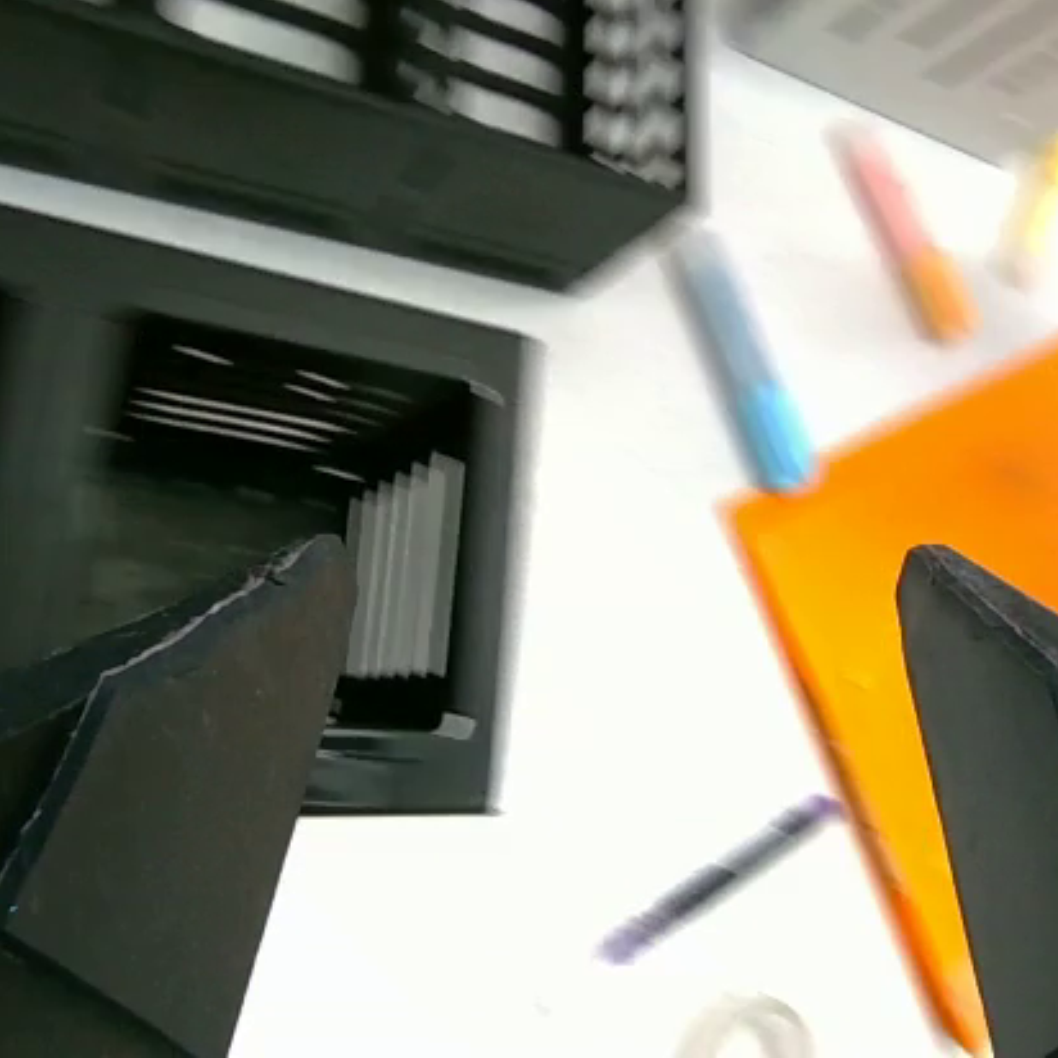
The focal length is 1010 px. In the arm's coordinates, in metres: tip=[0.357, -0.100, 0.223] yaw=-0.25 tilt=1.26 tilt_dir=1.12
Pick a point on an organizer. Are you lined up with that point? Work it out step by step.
Organizer: pixel (399, 42)
Going straight down, the gripper lands at: (408, 638)
Error right in the image ~ 0.007 m
Error up in the image ~ 0.231 m
Image right, in the arm's axes = (cos(yaw), sin(yaw)) = (cos(-0.25), sin(-0.25)) = (0.969, -0.247)
Image up, in the arm's axes = (-sin(yaw), cos(yaw)) = (0.247, 0.969)
Move = error right * image right + error up * image up = 0.007 * (0.969, -0.247) + 0.231 * (0.247, 0.969) = (0.064, 0.222) m
Target = tip + move = (0.357, -0.100) + (0.064, 0.222) = (0.421, 0.122) m
Length of the move = sqrt(0.064**2 + 0.222**2) = 0.231 m
Lined up (within 0.02 m)? 0.231 >= 0.02, so no
